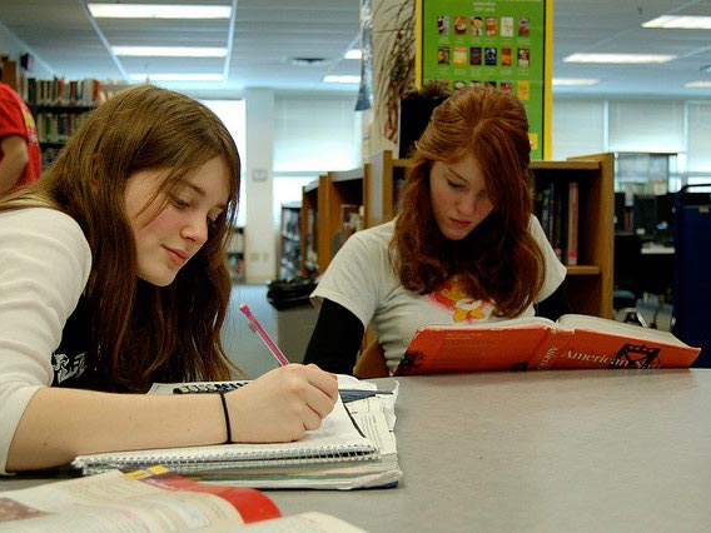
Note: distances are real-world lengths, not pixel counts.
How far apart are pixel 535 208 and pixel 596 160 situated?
8.7 inches

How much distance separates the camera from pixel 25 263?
0.81 metres

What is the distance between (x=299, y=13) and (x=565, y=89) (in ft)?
17.8

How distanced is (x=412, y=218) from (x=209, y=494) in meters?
1.16

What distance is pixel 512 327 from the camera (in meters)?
1.18

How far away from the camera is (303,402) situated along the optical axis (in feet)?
2.59

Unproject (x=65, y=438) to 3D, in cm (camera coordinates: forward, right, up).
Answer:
(71, -25, -15)

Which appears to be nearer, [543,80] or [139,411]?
[139,411]

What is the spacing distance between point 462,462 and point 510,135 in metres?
0.96

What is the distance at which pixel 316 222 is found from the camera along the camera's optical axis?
3.84 meters

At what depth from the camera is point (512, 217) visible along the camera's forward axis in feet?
5.42

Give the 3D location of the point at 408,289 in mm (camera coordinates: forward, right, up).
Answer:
(1602, 105, -46)

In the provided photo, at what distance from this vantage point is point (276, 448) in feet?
2.39

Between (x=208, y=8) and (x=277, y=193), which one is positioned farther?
(x=277, y=193)

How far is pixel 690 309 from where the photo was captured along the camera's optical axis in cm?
397

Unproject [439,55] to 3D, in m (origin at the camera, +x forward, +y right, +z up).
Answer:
(2.43, 0.25, 0.63)

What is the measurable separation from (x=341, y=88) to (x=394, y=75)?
28.0 feet

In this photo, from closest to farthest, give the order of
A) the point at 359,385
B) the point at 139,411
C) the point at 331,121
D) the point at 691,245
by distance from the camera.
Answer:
the point at 139,411, the point at 359,385, the point at 691,245, the point at 331,121

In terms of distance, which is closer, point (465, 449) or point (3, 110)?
point (465, 449)

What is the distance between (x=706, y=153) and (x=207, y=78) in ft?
22.8

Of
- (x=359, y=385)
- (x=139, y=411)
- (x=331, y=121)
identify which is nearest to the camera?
(x=139, y=411)

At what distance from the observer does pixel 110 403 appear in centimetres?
74

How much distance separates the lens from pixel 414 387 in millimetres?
1147
